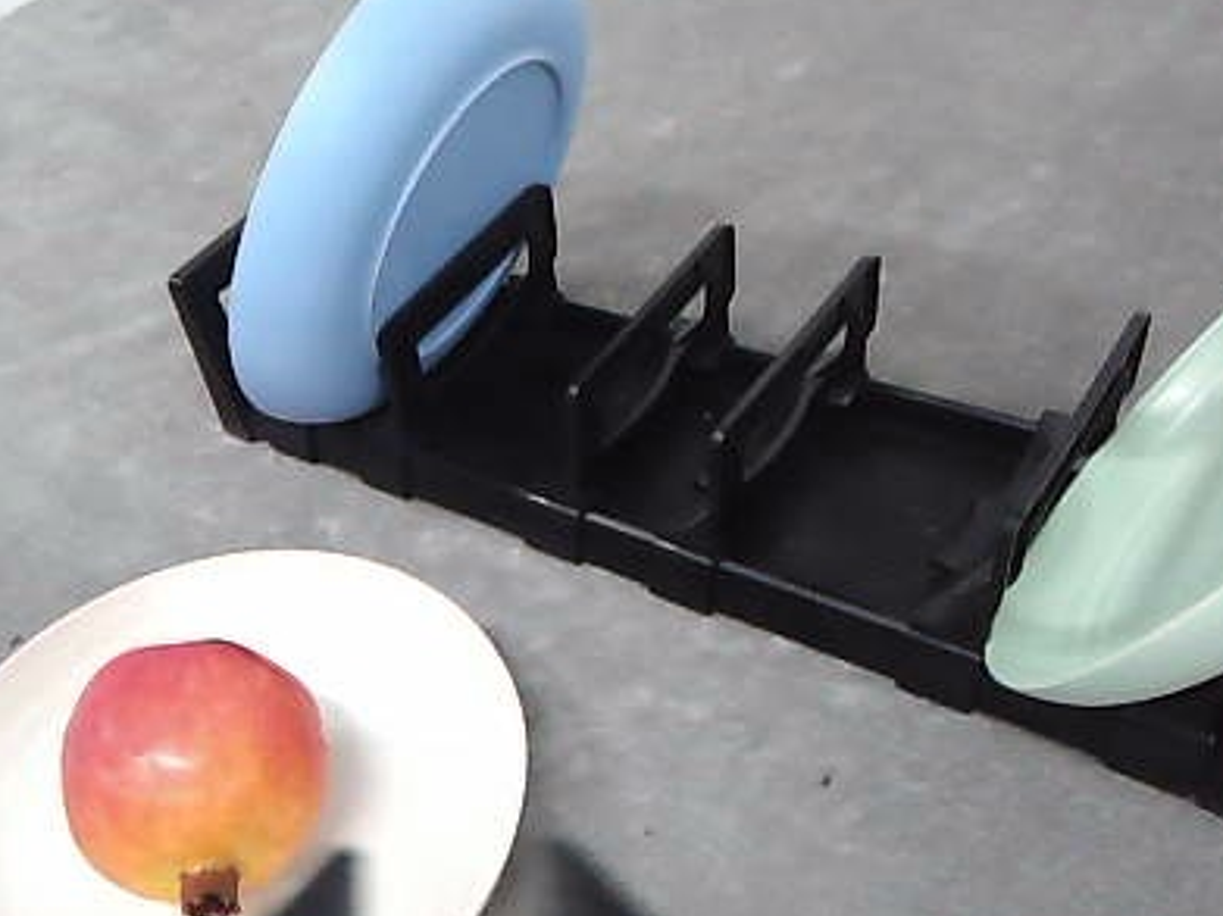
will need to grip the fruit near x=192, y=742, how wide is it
The fruit near x=192, y=742 is roughly 77 mm across.

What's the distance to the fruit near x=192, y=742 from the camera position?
The distance between the lens and the fruit near x=192, y=742 is 390 mm.

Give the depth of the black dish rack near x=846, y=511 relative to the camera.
In camera coordinates, the black dish rack near x=846, y=511 has a depth of 490 mm.

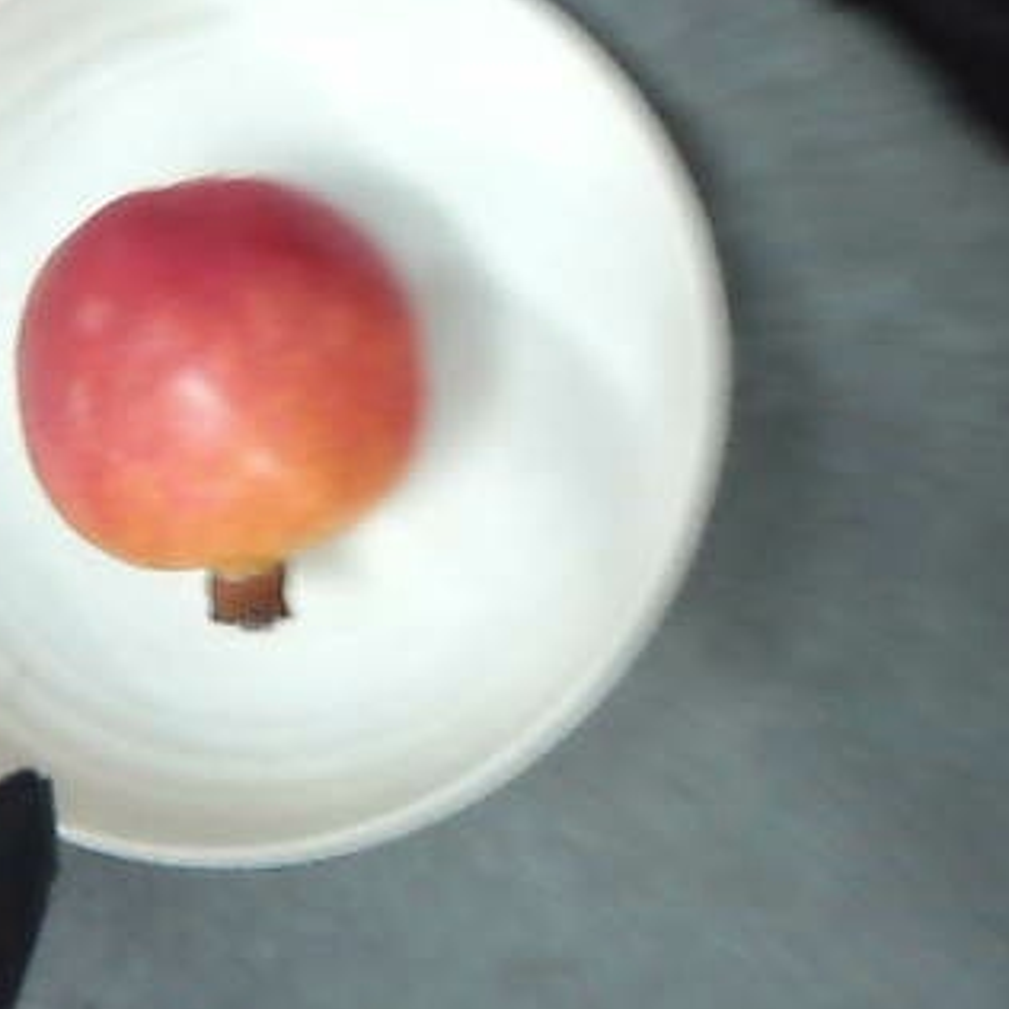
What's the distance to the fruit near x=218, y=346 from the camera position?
The distance between the lens and the fruit near x=218, y=346 is 258 mm.

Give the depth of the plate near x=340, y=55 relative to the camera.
In camera coordinates, the plate near x=340, y=55 has a depth of 329 mm.

